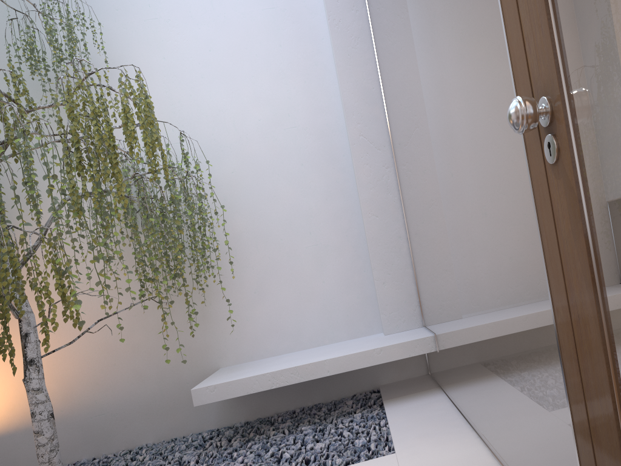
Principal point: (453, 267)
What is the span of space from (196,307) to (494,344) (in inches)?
105

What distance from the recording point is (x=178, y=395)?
11.7ft

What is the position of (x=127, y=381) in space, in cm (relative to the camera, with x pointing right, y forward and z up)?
(-223, 350, -79)

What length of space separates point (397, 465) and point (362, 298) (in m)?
1.77

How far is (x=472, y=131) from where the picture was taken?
1.59m

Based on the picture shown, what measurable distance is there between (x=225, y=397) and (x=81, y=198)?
1.31 m

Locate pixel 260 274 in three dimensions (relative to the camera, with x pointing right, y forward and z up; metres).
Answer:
(-1.40, 3.68, -0.05)

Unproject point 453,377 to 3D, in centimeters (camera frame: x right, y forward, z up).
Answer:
(1, 280, -60)

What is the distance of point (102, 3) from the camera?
3.50 metres

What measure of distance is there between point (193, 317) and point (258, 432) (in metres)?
0.96

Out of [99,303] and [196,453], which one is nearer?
[196,453]

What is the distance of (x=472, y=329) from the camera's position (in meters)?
2.11

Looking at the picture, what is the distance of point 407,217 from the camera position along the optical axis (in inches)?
139

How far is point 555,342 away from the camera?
1.22 meters

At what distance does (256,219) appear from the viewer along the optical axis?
3.68m

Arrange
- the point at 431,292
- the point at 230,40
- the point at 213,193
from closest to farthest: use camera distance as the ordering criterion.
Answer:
the point at 431,292
the point at 213,193
the point at 230,40

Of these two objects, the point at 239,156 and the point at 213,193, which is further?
the point at 239,156

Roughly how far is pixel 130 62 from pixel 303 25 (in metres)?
1.21

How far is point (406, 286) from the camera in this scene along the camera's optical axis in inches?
146

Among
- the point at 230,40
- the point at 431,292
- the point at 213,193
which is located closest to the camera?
the point at 431,292

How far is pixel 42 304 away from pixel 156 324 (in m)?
1.40

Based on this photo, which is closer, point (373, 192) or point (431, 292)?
point (431, 292)

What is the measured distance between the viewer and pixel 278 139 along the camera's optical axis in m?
3.71
